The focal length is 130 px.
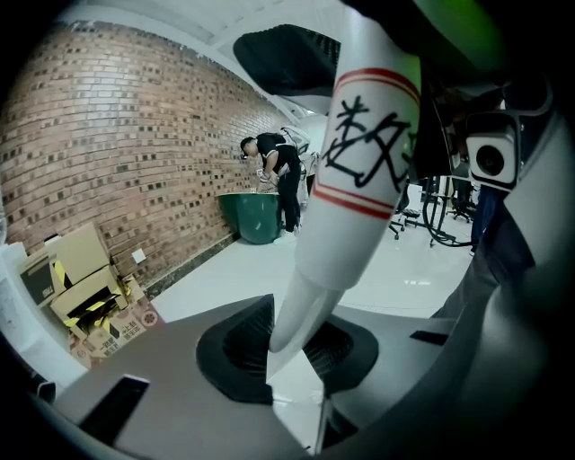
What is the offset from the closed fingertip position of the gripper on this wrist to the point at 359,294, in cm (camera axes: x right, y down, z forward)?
(54.3, 44.5, 71.7)

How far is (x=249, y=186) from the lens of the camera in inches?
82.36

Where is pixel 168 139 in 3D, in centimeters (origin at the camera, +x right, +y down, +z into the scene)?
(-101.7, -75.9, 87.5)

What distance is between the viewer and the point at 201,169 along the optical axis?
127.7cm

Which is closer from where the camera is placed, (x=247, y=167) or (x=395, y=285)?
(x=395, y=285)

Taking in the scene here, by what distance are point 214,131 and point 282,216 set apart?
1.338 m

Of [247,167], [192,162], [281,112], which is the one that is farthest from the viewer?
[281,112]

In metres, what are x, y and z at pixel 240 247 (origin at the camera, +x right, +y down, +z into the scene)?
(-0.538, 0.295, 1.676)

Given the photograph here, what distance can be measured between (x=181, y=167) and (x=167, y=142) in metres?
0.269

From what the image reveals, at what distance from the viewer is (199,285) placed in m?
1.044

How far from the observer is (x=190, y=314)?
0.756 m

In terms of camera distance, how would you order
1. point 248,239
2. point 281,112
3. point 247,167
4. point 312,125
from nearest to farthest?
1. point 248,239
2. point 247,167
3. point 281,112
4. point 312,125

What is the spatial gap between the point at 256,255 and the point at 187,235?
2.483 feet

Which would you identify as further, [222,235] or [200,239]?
[222,235]

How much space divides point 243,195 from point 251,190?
3.075ft

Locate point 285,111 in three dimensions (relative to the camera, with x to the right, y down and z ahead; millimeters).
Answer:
(75, -2978, 2972)

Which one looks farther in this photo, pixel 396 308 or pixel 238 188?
pixel 238 188

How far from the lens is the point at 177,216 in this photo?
1.088 meters

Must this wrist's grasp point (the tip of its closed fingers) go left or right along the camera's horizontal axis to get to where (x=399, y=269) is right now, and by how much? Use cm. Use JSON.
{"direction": "right", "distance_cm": 104.0}

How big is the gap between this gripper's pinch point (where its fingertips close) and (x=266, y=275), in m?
1.134

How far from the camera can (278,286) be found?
3.374 ft

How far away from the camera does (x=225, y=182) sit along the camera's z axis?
1.617m

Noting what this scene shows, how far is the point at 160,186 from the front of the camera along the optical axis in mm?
903

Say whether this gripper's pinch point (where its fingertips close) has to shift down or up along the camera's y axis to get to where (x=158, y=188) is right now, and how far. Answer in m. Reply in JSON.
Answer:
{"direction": "up", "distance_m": 0.361}

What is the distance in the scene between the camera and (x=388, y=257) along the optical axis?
3.776 feet

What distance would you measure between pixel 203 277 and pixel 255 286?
551 mm

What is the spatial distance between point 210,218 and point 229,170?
0.698 metres
